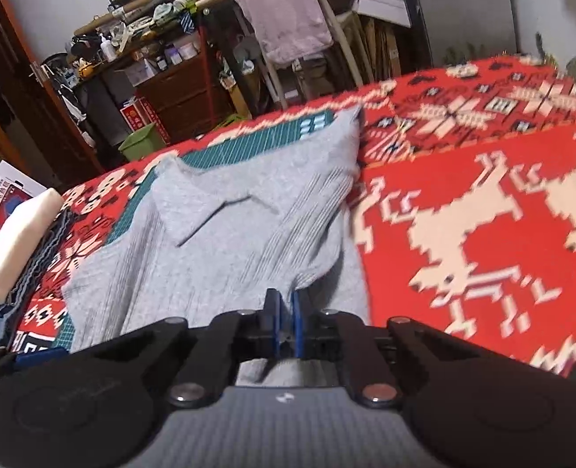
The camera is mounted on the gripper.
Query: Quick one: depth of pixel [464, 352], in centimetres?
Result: about 6.8 centimetres
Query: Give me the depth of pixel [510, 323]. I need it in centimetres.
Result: about 14.9 centimetres
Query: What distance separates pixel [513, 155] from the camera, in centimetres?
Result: about 23.6 centimetres
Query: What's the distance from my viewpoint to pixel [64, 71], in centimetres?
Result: about 171.9 centimetres
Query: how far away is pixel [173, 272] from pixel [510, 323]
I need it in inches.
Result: about 10.4 inches
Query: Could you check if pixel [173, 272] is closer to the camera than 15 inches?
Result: yes
